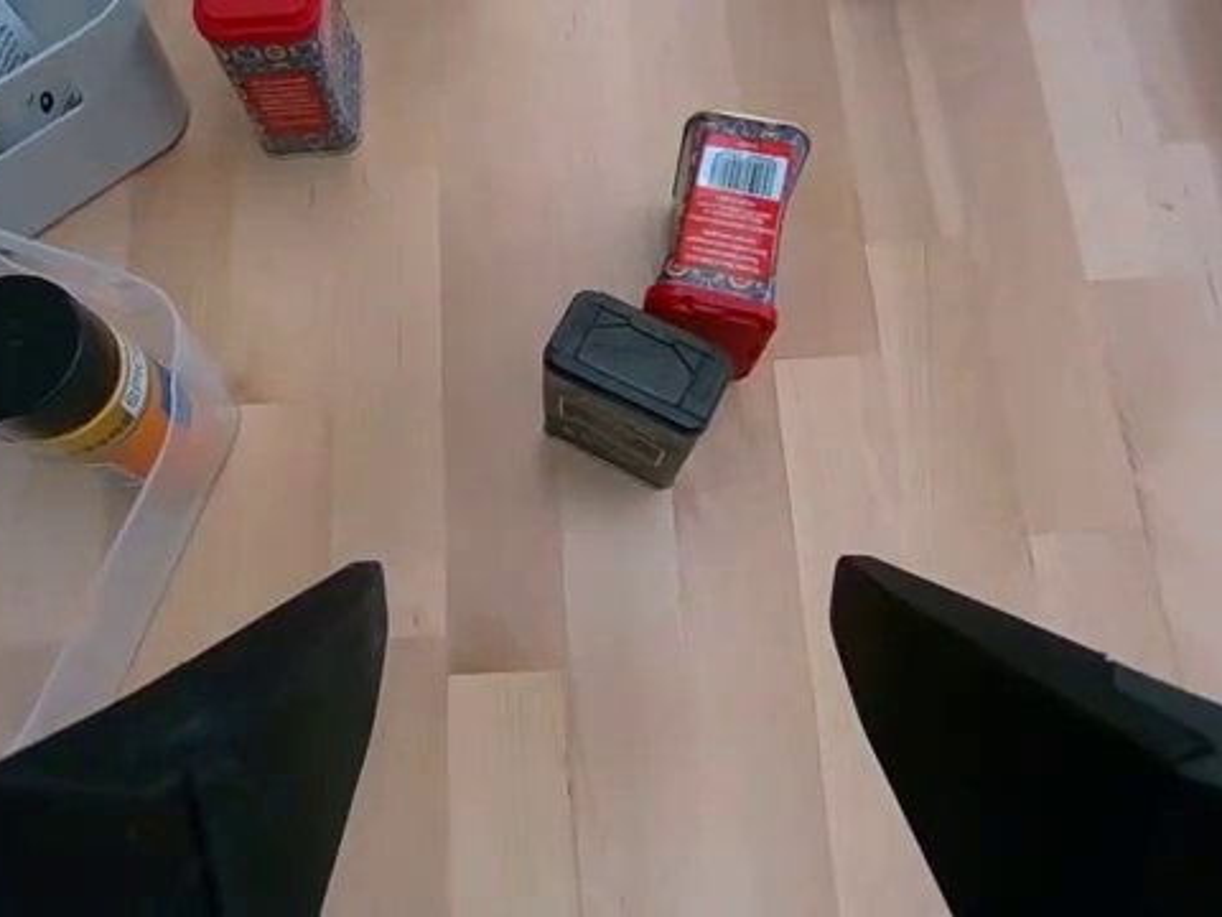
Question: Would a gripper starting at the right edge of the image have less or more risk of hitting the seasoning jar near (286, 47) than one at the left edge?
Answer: less

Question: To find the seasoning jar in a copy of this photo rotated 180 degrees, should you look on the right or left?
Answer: right

